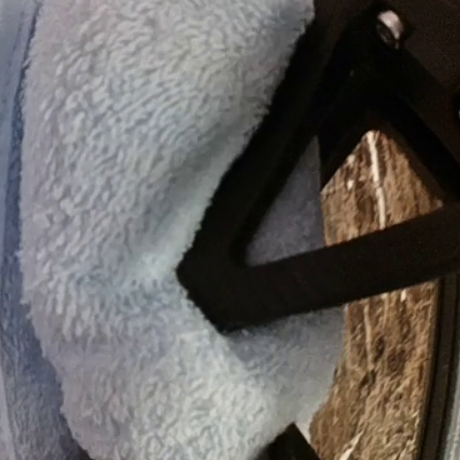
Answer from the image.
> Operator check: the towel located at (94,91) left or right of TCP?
left
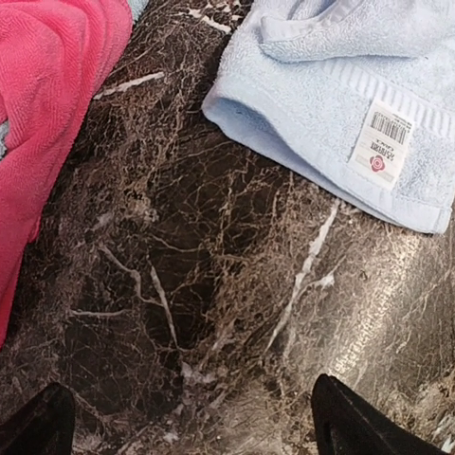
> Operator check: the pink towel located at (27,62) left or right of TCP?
left
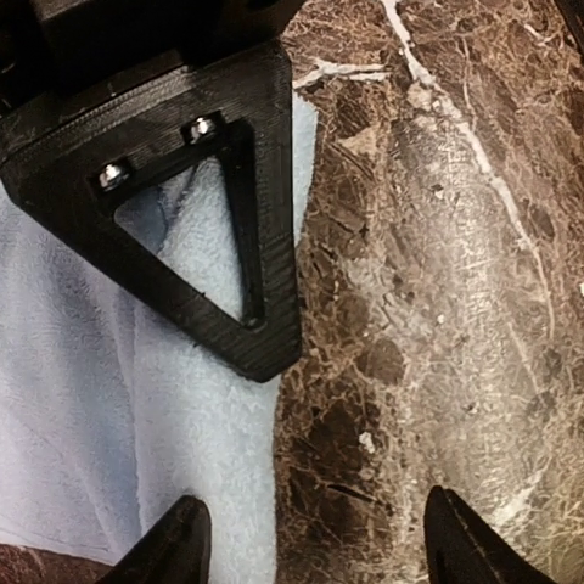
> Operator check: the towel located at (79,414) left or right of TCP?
left
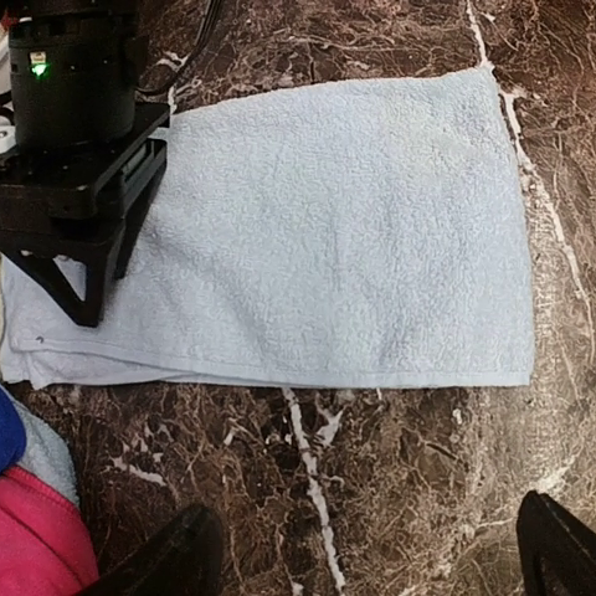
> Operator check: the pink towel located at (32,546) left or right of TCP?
left
